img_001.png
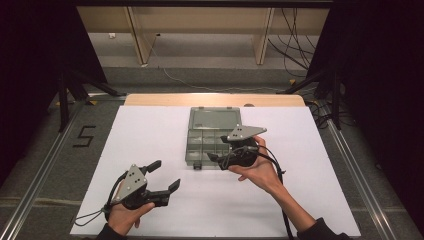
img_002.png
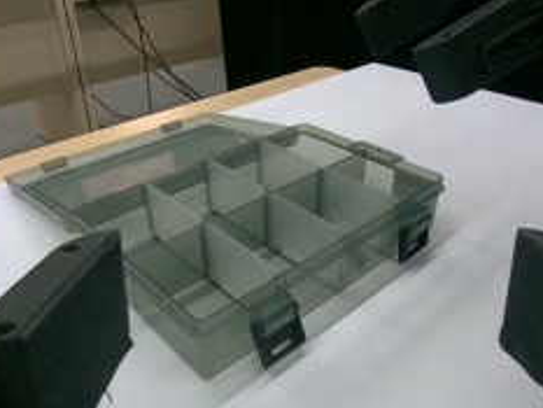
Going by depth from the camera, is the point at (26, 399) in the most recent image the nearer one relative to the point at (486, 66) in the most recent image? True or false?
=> true
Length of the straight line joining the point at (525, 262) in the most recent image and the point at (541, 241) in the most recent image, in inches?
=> 0.2
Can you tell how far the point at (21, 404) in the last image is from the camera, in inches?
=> 2.5
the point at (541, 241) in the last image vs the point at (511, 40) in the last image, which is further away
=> point at (511, 40) in the last image
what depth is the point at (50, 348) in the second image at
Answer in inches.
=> 2.7
